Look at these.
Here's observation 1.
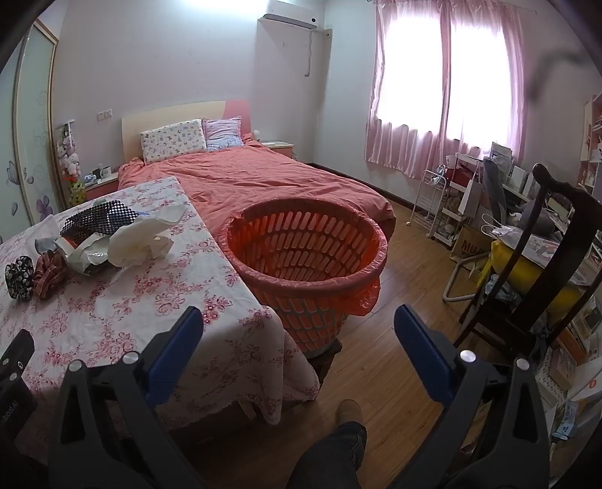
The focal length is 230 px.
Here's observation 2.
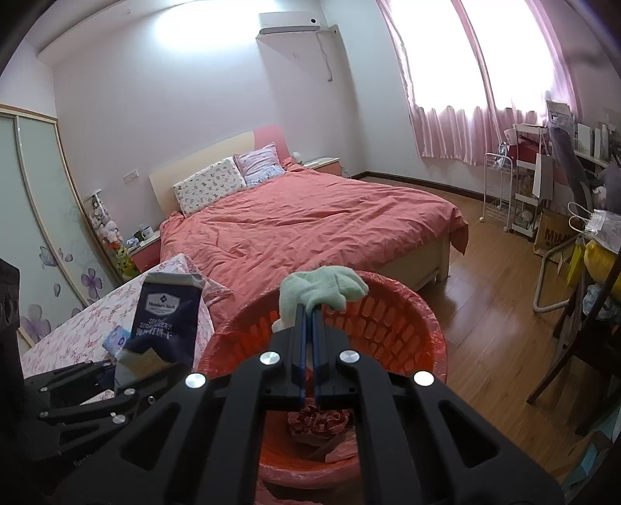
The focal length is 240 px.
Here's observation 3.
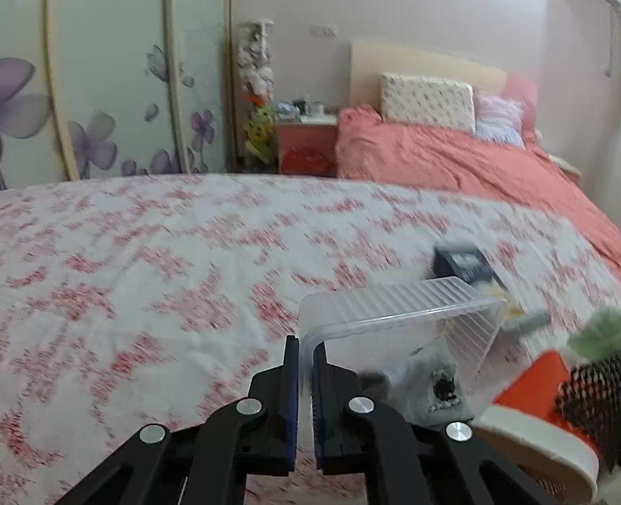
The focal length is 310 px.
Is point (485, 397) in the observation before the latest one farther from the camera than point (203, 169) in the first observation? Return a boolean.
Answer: False
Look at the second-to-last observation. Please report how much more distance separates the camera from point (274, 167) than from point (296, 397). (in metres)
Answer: 2.23 m
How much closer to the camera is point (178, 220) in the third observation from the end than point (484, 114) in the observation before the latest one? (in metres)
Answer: 1.05 m
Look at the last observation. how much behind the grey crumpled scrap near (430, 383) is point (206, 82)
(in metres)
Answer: 1.58 m
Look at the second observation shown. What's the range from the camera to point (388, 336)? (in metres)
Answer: 0.32 m
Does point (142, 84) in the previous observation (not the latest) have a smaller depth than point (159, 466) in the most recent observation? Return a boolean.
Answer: False
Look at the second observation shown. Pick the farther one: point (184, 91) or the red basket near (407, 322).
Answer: Point (184, 91)
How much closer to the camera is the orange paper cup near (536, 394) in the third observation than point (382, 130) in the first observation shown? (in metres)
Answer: 2.18 m
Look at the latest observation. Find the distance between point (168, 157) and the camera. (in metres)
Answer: 1.48 m
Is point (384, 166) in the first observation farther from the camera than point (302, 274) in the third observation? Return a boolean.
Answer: True
